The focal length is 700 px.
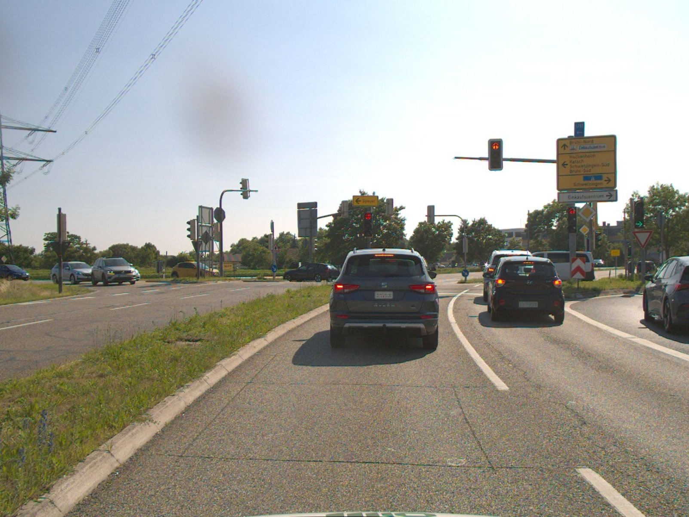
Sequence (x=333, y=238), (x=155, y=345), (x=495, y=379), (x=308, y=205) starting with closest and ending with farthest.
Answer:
1. (x=495, y=379)
2. (x=155, y=345)
3. (x=308, y=205)
4. (x=333, y=238)

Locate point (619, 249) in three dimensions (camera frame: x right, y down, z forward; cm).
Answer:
(2867, -88, 7252)

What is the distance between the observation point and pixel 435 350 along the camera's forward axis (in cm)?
1121

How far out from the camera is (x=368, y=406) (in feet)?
23.3

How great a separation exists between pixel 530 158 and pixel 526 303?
54.9ft

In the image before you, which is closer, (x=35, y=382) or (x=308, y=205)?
(x=35, y=382)

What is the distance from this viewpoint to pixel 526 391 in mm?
7891

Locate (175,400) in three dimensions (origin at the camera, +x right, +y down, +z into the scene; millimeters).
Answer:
(-1667, 1339, 6888)

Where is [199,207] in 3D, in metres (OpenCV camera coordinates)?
(-8.65, -2.93, 41.38)

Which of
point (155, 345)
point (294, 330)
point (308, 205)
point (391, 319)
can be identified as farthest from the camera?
point (308, 205)

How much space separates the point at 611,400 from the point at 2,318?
1404 centimetres

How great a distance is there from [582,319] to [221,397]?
11954 millimetres

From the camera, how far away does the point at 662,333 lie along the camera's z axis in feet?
46.2

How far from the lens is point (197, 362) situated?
27.9 ft

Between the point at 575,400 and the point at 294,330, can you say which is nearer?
the point at 575,400

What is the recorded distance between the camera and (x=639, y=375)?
900 cm

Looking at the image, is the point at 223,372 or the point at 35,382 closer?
the point at 35,382

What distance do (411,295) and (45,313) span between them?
36.2 ft

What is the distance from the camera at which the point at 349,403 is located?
7254 millimetres

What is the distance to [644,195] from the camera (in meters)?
71.5

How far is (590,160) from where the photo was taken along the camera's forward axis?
1194 inches

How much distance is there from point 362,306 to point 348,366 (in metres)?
1.52

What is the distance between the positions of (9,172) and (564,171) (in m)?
22.3
